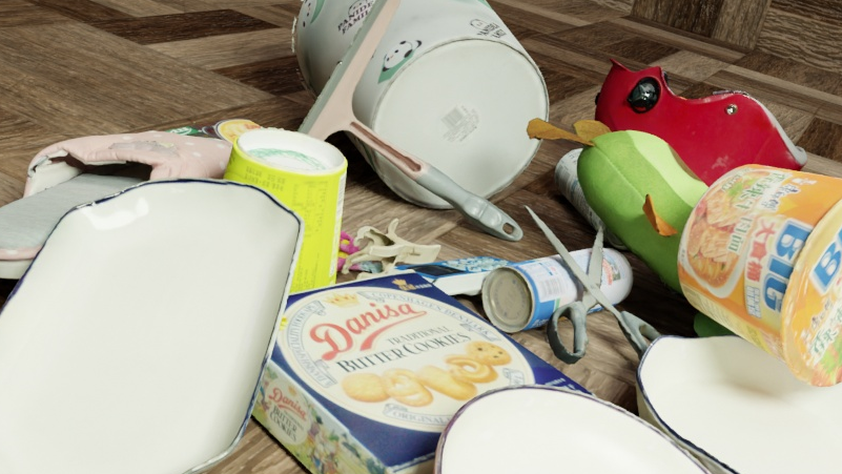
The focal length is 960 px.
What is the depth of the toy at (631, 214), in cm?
84.0
